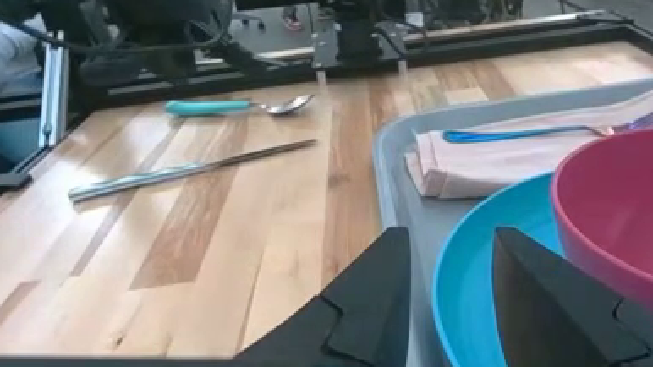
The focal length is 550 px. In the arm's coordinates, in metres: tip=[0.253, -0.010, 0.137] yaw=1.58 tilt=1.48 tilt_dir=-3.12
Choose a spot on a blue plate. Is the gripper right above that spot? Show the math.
Blue plate: at (518, 208)
Going straight down, the gripper lands: below the picture
Offset right in the picture ≈ 0.059 m
Offset up in the picture ≈ 0.218 m
Picture right, in the arm's axes = (cos(yaw), sin(yaw)) = (cos(1.58), sin(1.58)) = (-0.009, 1.000)
Picture up, in the arm's axes = (-sin(yaw), cos(yaw)) = (-1.000, -0.009)
Move = offset right × picture right + offset up × picture up = 0.059 × (-0.009, 1.000) + 0.218 × (-1.000, -0.009) = (-0.219, 0.057) m
New position = tip + move = (0.253, -0.010) + (-0.219, 0.057) = (0.034, 0.047) m
Distance to move = √((-0.219)² + 0.057²) = 0.226 m
Lined up (within 0.02 m)? 0.226 ≥ 0.02, so no
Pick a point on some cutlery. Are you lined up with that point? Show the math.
Cutlery: at (491, 137)
Going straight down, the gripper lands: below the picture
Offset right in the picture ≈ 0.063 m
Offset up in the picture ≈ 0.359 m
Picture right, in the arm's axes = (cos(yaw), sin(yaw)) = (cos(1.58), sin(1.58)) = (-0.009, 1.000)
Picture up, in the arm's axes = (-sin(yaw), cos(yaw)) = (-1.000, -0.009)
Move = offset right × picture right + offset up × picture up = 0.063 × (-0.009, 1.000) + 0.359 × (-1.000, -0.009) = (-0.360, 0.060) m
New position = tip + move = (0.253, -0.010) + (-0.360, 0.060) = (-0.107, 0.050) m
Distance to move = √((-0.360)² + 0.060²) = 0.365 m
Lined up (within 0.02 m)? 0.365 ≥ 0.02, so no
